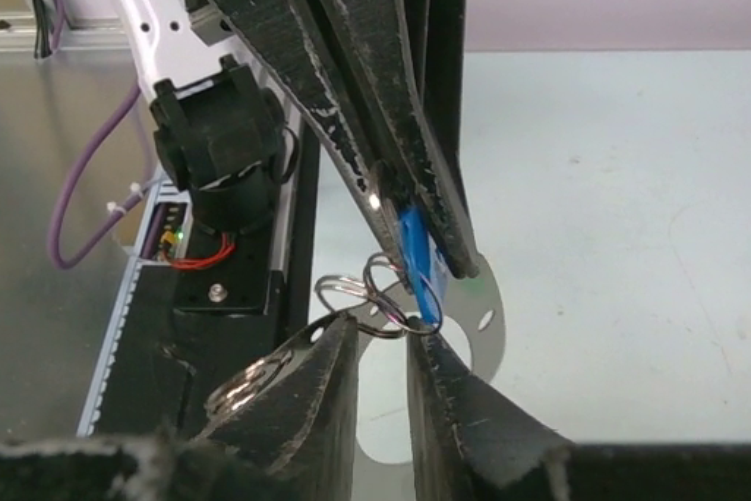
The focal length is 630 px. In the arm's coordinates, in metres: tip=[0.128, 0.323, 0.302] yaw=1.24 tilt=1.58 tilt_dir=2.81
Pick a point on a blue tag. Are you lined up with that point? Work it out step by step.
Blue tag: at (423, 261)
Going straight down, the gripper lands at: (382, 329)
Error right in the image ≈ 0.009 m
Error up in the image ≈ -0.003 m
Image right, in the arm's axes = (cos(yaw), sin(yaw)) = (cos(1.24), sin(1.24)) = (0.325, 0.946)
Image up, in the arm's axes = (-sin(yaw), cos(yaw)) = (-0.946, 0.325)
Move = error right · image right + error up · image up = 0.009 · (0.325, 0.946) + (-0.003) · (-0.946, 0.325) = (0.006, 0.008) m
Goal = tip + move = (0.128, 0.323) + (0.006, 0.008) = (0.134, 0.331) m
Distance to move = √(0.006² + 0.008²) = 0.010 m
Lined up (within 0.02 m)? 0.010 < 0.02, so yes
